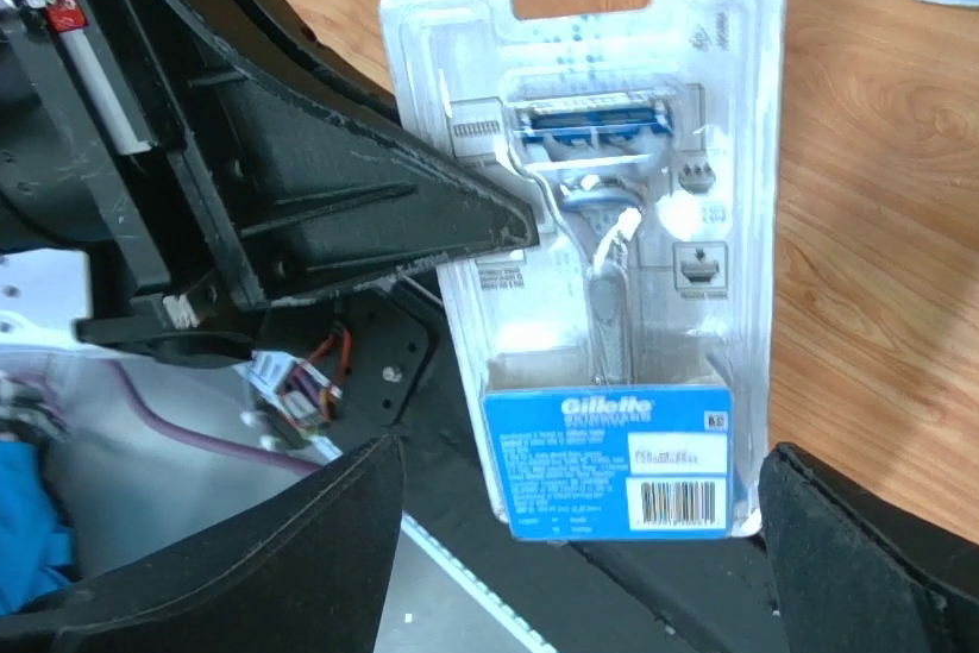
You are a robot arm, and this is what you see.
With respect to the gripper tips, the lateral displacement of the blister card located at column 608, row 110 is 0.3 inches right.
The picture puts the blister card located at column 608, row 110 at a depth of 7.9 inches.
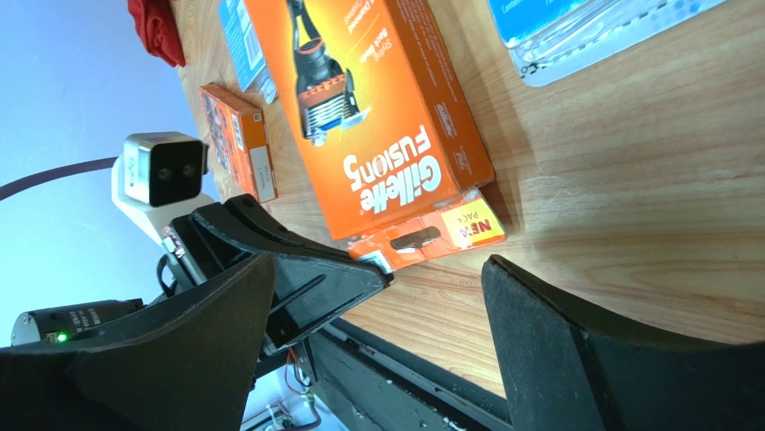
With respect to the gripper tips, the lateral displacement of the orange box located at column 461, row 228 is 1.4 inches right.
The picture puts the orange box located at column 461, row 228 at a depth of 6.2 inches.
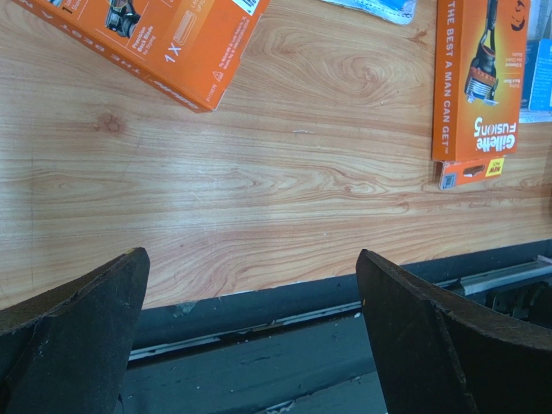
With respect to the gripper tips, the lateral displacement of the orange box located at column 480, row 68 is 7.7 inches right.
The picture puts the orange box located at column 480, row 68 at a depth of 12.7 inches.
